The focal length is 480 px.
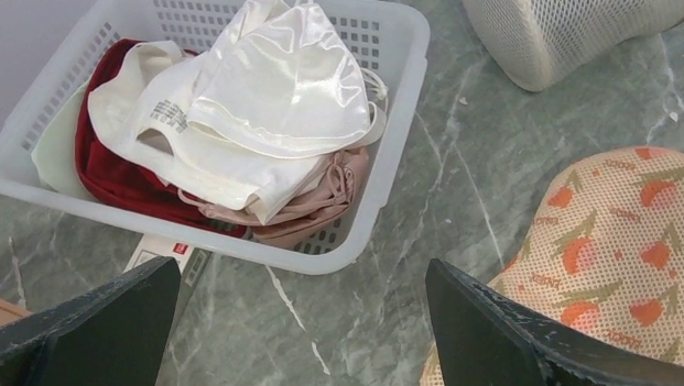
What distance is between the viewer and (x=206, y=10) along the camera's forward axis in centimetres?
48.9

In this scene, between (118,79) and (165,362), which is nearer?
(165,362)

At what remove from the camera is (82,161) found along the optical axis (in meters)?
0.440

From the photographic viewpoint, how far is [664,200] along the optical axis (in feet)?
1.207

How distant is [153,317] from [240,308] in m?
0.301

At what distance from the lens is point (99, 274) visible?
0.448 meters

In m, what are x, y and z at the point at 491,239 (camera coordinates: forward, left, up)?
(0.423, -0.131, -0.041)

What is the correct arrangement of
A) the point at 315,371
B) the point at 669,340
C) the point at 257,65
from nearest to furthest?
the point at 669,340 → the point at 315,371 → the point at 257,65

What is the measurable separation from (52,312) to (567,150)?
1.516 ft

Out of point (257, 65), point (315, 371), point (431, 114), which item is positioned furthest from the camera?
point (431, 114)

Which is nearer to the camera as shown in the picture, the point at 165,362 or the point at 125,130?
the point at 165,362

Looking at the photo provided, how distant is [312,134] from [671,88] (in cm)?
35.9

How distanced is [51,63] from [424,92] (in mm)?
375

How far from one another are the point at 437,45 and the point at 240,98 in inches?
9.85

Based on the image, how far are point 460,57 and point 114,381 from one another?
506 mm

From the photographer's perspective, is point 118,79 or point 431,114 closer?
point 118,79

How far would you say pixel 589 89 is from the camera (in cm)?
49.4

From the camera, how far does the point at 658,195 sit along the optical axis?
37.1cm

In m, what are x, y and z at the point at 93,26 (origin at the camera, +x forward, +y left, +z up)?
(0.478, 0.255, 0.170)

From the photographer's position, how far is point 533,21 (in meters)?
0.392

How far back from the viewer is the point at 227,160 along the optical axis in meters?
0.399

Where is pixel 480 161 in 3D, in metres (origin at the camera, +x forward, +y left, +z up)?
(0.465, -0.133, 0.030)

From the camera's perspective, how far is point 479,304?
0.339ft
